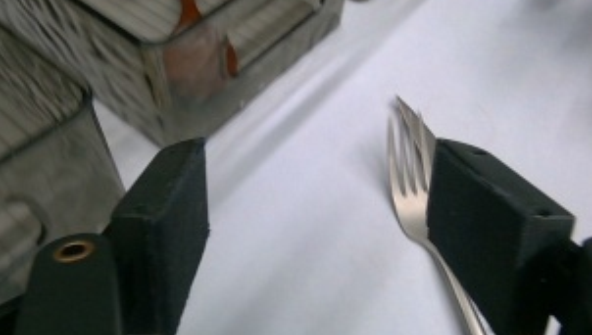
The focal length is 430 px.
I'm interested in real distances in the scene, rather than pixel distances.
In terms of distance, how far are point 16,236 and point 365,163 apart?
15.7cm

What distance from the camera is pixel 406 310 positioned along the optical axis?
0.185m

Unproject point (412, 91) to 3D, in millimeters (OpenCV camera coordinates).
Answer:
(70, -46, 254)

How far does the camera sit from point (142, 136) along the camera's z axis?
8.69 inches

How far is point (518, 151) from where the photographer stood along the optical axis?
0.236m

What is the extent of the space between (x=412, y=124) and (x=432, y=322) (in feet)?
0.336

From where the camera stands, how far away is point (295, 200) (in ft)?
0.684

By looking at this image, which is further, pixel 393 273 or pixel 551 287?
pixel 393 273

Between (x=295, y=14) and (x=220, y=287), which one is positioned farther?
(x=295, y=14)

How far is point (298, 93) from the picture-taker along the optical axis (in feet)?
0.807

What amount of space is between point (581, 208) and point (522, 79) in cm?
9.0

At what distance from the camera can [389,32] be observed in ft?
0.921

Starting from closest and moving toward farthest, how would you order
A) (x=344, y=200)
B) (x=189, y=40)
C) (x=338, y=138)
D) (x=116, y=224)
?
1. (x=116, y=224)
2. (x=189, y=40)
3. (x=344, y=200)
4. (x=338, y=138)

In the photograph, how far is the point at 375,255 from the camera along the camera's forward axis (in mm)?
197

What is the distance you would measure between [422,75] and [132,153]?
0.175m

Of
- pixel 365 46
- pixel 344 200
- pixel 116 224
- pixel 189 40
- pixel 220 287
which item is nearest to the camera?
pixel 116 224

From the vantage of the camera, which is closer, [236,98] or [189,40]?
[189,40]

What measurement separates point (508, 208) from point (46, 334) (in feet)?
0.234

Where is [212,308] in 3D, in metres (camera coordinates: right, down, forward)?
(-0.035, 0.058, 0.179)

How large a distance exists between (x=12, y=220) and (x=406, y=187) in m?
0.166

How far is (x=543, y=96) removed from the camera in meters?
0.259

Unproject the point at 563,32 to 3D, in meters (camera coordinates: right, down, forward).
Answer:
(0.185, -0.094, 0.294)

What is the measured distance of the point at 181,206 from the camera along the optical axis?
0.079m
